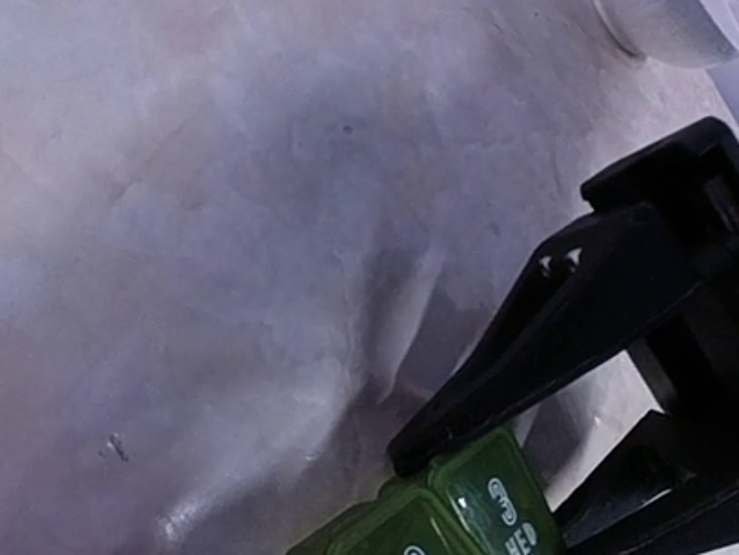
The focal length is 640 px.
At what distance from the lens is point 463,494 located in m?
0.12

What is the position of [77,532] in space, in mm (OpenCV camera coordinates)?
(-54, 45, 102)

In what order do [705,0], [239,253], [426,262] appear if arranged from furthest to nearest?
[705,0] > [426,262] > [239,253]

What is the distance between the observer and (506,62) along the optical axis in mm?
257

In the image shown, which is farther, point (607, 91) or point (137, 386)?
point (607, 91)

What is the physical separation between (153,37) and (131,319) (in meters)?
0.07

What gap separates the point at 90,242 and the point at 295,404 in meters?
0.06

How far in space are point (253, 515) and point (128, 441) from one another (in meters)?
0.03

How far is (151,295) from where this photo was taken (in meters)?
0.13

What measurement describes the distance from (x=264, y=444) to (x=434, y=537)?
41mm

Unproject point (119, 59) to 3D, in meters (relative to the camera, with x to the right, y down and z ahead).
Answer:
(-0.061, -0.052, 0.141)

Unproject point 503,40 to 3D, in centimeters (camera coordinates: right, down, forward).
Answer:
(5.6, -10.3, 26.2)

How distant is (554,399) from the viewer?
0.20 metres

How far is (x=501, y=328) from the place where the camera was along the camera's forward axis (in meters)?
0.15

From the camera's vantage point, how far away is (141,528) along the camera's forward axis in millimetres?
110

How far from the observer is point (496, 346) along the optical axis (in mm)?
151

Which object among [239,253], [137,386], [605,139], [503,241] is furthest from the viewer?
[605,139]

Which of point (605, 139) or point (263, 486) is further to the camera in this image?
point (605, 139)

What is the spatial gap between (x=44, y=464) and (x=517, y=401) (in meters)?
0.09

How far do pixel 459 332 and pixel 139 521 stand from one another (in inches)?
4.12

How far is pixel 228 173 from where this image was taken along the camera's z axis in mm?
151

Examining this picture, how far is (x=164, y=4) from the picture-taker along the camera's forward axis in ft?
0.51

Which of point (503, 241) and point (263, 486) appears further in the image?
point (503, 241)
